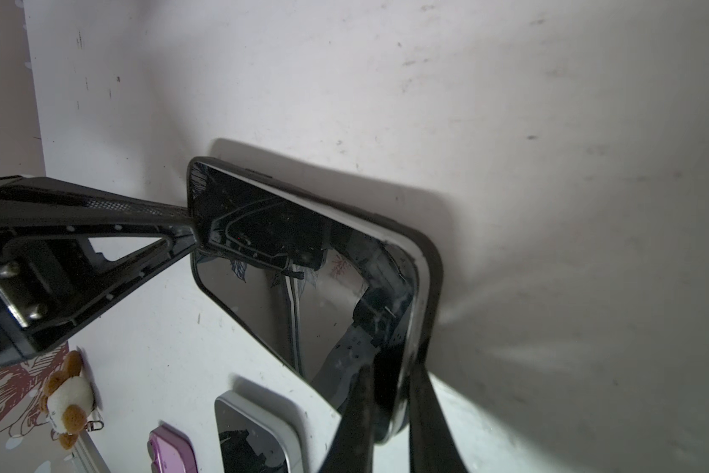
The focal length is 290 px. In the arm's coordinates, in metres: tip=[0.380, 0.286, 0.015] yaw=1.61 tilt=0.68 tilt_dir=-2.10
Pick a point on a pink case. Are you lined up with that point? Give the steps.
Pink case: at (169, 447)
Going straight down, the gripper lands at: (389, 377)
Error right in the picture ~ -0.206 m
Error up in the picture ~ -0.133 m
Picture right, in the arm's axes = (cos(yaw), sin(yaw)) = (cos(1.61), sin(1.61)) = (-0.039, 0.999)
Picture up, in the arm's axes = (-sin(yaw), cos(yaw)) = (-0.999, -0.039)
Move = error right * picture right + error up * picture up = -0.206 * (-0.039, 0.999) + (-0.133) * (-0.999, -0.039) = (0.141, -0.201) m
New position = tip + move = (0.380, 0.286) + (0.141, -0.201) = (0.521, 0.085) m
Distance to move = sqrt(0.141**2 + (-0.201)**2) = 0.246 m
Lined up (within 0.02 m)? 0.246 >= 0.02, so no
